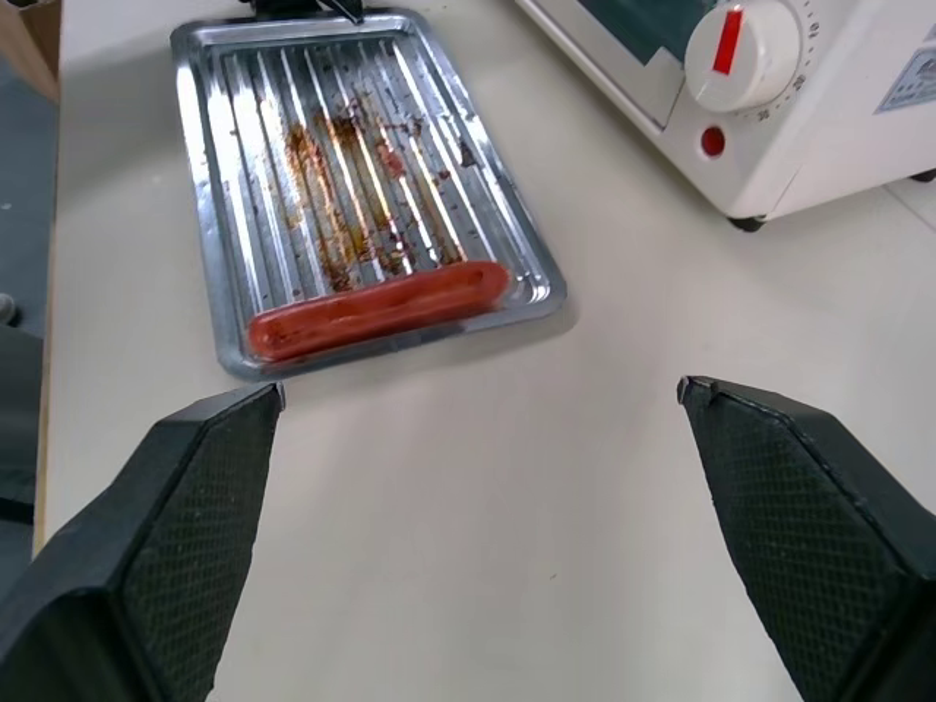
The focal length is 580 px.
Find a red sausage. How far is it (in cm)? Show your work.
Location: (459, 291)
Edges: (248, 340), (507, 279)
Size in the image = √((507 - 248)² + (340 - 279)²) = 266 px
Actual size ≈ 10.3 cm
Distance from the camera = focal length · actual size / size in the image = 580 · 10.3 / 266 = 22.5 cm
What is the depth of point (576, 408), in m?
0.218
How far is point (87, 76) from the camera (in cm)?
30.6
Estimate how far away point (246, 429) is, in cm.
8.5
